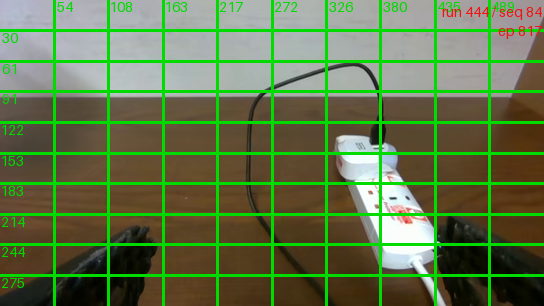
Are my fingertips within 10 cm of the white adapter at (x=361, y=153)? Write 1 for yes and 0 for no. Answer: 0
